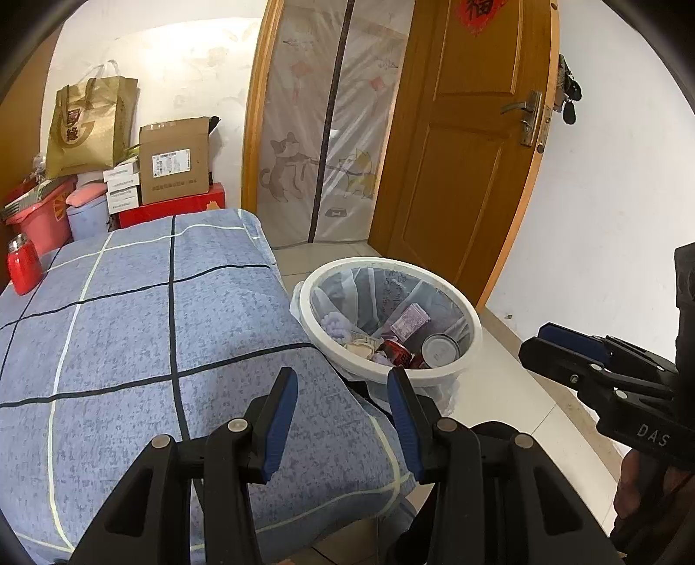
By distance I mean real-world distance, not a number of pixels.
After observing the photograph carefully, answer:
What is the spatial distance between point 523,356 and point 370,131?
1.536 meters

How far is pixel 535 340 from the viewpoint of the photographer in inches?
4.68

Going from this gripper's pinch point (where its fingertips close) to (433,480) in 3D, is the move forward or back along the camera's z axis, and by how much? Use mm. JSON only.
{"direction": "back", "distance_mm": 67}

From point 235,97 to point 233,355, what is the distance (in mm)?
988

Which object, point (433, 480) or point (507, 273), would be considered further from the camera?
point (507, 273)

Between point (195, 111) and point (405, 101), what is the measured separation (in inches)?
41.66

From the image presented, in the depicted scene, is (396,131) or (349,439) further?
(396,131)

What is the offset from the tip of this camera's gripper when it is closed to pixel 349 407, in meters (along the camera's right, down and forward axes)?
(0.004, 0.055, 0.088)

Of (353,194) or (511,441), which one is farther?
(353,194)

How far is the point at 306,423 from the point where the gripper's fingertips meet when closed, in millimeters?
92

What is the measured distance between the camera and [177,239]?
40.0 cm

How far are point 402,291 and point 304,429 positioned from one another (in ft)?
1.029

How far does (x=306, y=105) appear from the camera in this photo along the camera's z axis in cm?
105.5

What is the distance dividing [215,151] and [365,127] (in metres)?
0.854

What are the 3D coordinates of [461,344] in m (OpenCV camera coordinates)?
(0.160, 0.056, 0.341)

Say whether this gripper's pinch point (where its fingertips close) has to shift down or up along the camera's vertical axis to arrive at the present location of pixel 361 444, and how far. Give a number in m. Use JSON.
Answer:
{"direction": "down", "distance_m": 0.079}

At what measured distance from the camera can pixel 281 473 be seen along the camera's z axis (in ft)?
0.514

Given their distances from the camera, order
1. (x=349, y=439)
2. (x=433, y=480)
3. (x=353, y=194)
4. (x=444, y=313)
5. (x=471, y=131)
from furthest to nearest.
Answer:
(x=353, y=194), (x=471, y=131), (x=444, y=313), (x=349, y=439), (x=433, y=480)

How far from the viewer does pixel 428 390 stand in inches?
10.69

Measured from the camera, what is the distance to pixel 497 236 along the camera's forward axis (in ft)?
2.252

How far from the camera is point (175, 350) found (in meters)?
0.225

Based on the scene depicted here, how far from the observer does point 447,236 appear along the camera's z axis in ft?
3.119

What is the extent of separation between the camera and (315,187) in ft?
4.518

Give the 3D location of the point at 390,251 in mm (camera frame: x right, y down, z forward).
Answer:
(261, -299, 1494)

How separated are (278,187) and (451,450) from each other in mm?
1438

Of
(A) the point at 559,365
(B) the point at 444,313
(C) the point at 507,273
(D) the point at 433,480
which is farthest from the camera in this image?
(C) the point at 507,273

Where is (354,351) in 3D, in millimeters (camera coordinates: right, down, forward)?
(12, 59, 324)
